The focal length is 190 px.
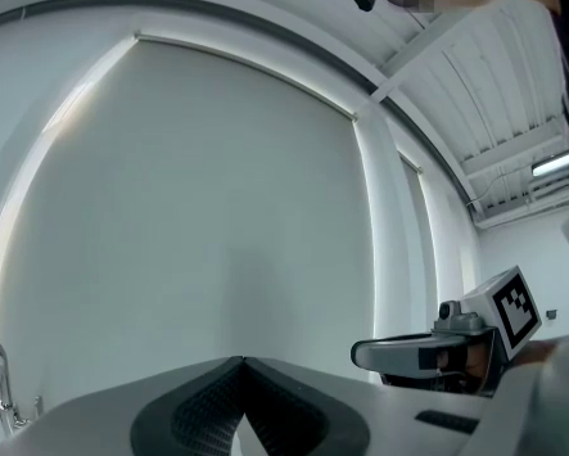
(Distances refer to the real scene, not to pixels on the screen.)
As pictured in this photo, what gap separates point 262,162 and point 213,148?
0.218m

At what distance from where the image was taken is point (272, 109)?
3.435 feet

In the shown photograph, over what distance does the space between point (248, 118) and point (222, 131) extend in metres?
0.187

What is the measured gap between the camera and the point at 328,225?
0.934 meters

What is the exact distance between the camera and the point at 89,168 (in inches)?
17.89

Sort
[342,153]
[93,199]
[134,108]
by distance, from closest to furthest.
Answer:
[93,199] → [134,108] → [342,153]

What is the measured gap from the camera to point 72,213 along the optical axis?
385mm

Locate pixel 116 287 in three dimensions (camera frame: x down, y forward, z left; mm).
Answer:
(152, 399, 468)

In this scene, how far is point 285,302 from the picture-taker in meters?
0.674

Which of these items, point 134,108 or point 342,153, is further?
point 342,153

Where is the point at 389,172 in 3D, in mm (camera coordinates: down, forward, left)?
(-352, 1185, -655)

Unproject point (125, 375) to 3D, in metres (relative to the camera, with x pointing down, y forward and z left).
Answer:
(0.399, 0.320, 0.427)

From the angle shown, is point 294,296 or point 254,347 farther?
point 294,296

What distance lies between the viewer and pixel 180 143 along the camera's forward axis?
2.205ft

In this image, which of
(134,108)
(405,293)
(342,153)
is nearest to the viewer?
(134,108)

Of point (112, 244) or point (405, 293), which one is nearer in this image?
point (112, 244)

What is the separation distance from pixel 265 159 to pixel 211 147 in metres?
0.242

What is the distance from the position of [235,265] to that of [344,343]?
23.57 inches

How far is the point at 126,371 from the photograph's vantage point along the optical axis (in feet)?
1.072

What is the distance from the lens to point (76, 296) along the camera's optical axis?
1.062 feet

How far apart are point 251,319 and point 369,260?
737 mm

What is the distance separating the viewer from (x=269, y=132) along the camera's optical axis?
951mm

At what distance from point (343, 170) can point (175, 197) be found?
95.8 cm
